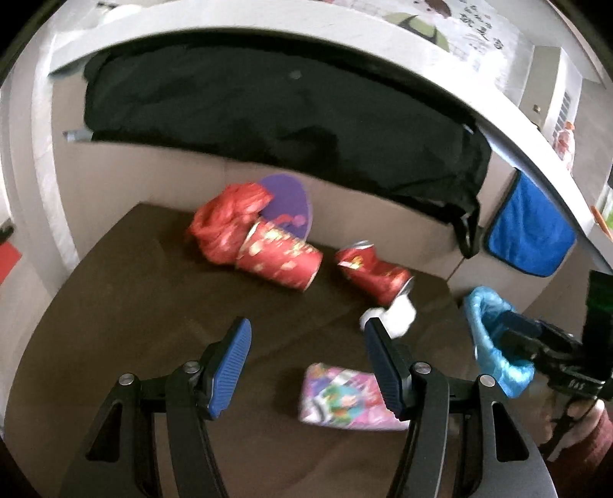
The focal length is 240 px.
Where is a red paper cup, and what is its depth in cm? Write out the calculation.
Position in the image: (280, 261)
Edges: (245, 241), (315, 276)
Size in pixels = √((315 - 245)² + (276 - 241)²) = 78 px
Actual size ≈ 8.5 cm
Depth = focal length × actual size / size in pixels = 240 × 8.5 / 78 = 26.2 cm
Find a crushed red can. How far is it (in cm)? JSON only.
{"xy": [374, 274], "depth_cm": 29.1}
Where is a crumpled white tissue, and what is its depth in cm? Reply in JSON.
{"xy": [399, 316], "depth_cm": 25.5}
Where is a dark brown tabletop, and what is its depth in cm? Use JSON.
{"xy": [115, 307], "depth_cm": 18.6}
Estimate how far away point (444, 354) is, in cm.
26.6
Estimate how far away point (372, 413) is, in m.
0.167
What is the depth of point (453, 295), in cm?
44.0
